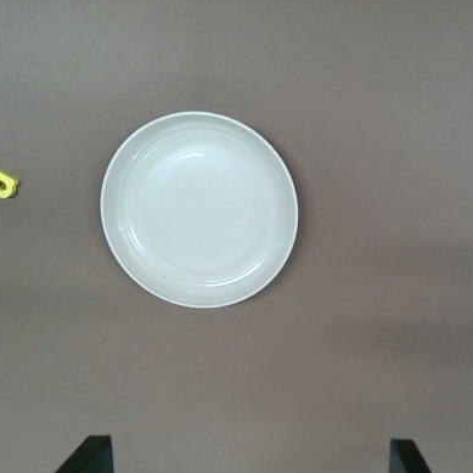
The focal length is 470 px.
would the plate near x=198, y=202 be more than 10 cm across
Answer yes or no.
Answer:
Yes.
